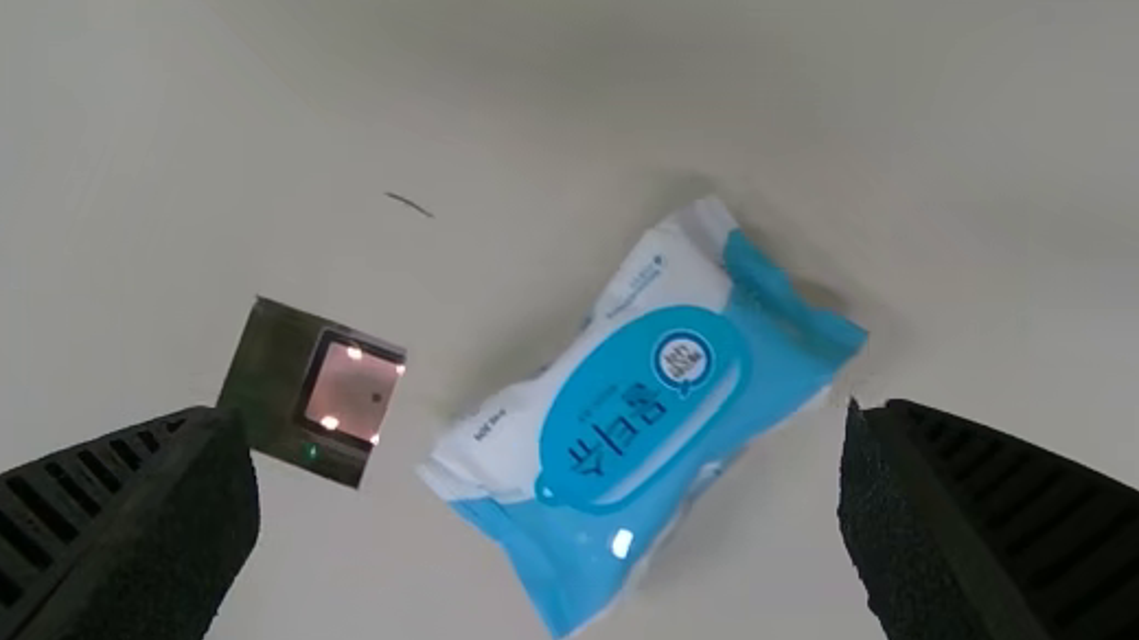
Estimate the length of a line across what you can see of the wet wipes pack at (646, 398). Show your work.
Real size: about 14.3 cm
Edge pixels: (499, 545), (779, 267)
Size in the image = sqrt((779 - 499)^2 + (545 - 267)^2) = 395 px
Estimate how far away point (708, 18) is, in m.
0.347
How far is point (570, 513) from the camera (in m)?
0.278
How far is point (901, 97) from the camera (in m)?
0.334
